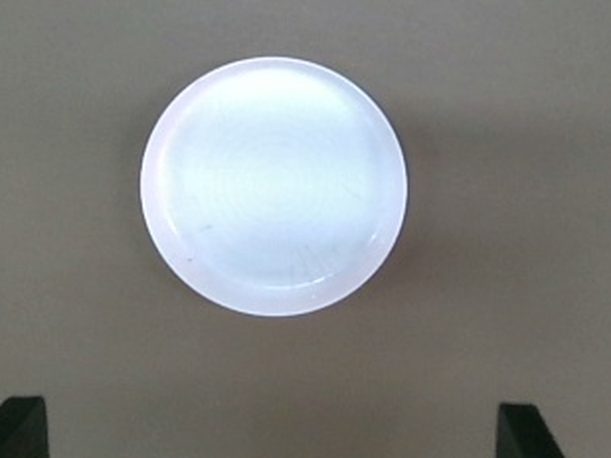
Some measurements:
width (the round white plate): 7.3 in
